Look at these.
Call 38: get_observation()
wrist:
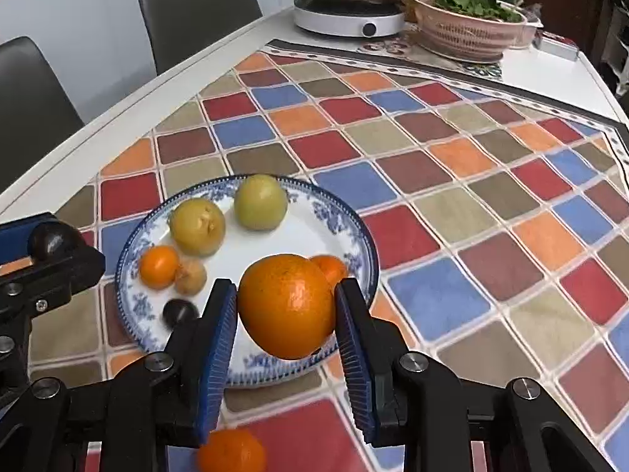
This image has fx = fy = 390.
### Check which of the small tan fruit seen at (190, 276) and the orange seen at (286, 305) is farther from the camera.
small tan fruit

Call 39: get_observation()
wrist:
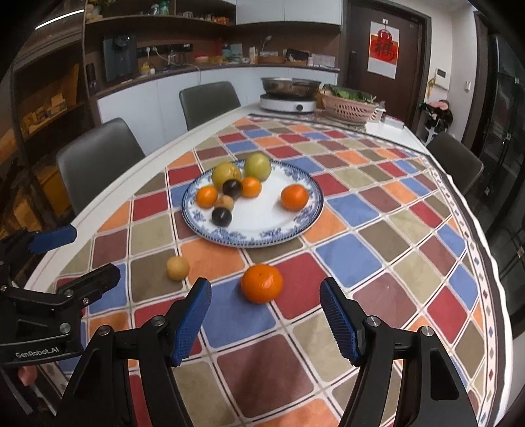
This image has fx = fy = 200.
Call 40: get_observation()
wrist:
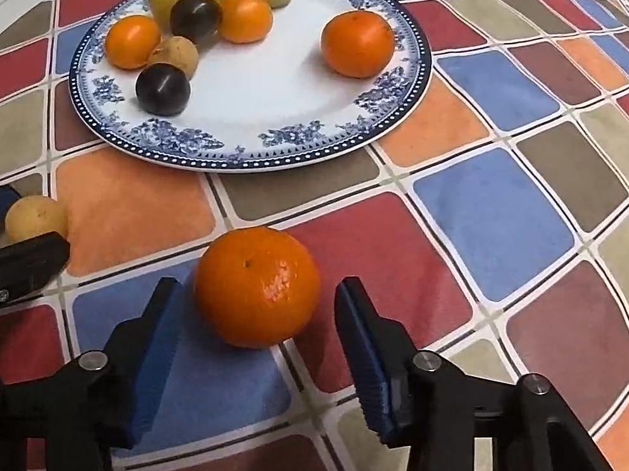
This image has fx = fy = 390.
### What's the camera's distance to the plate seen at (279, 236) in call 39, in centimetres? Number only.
24.1

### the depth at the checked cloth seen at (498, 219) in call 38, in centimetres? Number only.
34.7

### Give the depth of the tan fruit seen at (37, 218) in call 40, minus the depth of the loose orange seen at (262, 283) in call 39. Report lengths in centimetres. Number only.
-4.1

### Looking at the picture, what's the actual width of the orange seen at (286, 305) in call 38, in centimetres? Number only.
2.7

